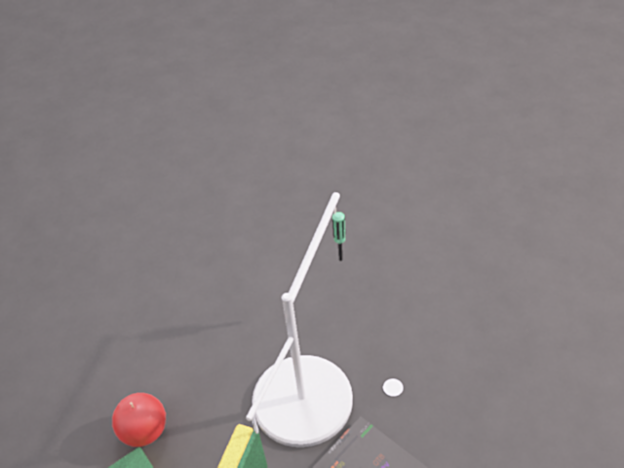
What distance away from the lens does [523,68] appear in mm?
1404

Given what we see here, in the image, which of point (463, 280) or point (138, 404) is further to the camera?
point (463, 280)

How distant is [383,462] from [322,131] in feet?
2.17

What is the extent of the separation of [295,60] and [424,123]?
1.107ft

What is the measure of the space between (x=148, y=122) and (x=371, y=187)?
1.550 feet

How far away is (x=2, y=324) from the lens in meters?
1.05

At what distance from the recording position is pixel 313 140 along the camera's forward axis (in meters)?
1.29

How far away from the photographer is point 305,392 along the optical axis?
91.7cm

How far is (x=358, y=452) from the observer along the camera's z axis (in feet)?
2.81

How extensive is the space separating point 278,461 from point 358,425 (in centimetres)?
10.8

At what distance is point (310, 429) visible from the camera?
88.0 centimetres

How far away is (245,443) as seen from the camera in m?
0.75

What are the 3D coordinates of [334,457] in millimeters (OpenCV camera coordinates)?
(28, 271, 854)

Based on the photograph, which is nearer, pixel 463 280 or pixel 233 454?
pixel 233 454

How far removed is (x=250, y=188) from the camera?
1.22m

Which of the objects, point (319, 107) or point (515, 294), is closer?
point (515, 294)

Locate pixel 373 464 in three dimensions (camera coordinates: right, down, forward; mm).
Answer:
(74, 276, 844)
